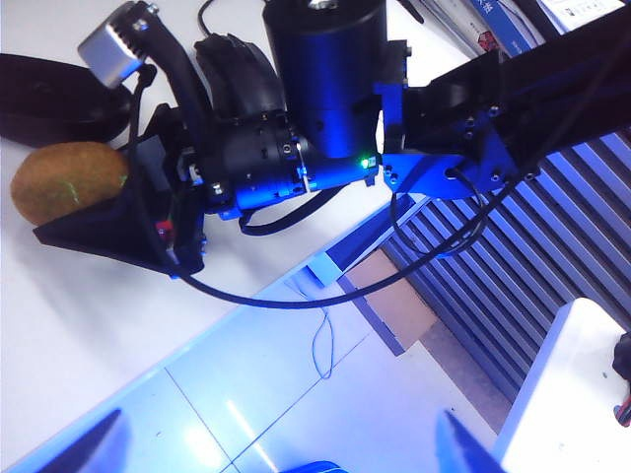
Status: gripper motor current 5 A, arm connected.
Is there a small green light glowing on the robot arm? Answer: Yes, a small green light is glowing on the arm.
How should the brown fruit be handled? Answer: Grip it gently so that it doesn't get squashed or bruised.
how far is the kiwi near column 69, row 181 from pixel column 514, row 288 in real life
Measure in inches. Answer: 43.6
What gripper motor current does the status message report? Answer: 5 A
what is distance of pixel column 556, row 232 to the camera
Measure in inches. Answer: 39.7
Let me know the depth of pixel column 384, row 337. Measure in inches. Answer: 50.2
Work out how far the kiwi near column 69, row 181 is from the camera's viewpoint. Measure in inches. Answer: 10.0
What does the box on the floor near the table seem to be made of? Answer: It seems to be made of cardboard.
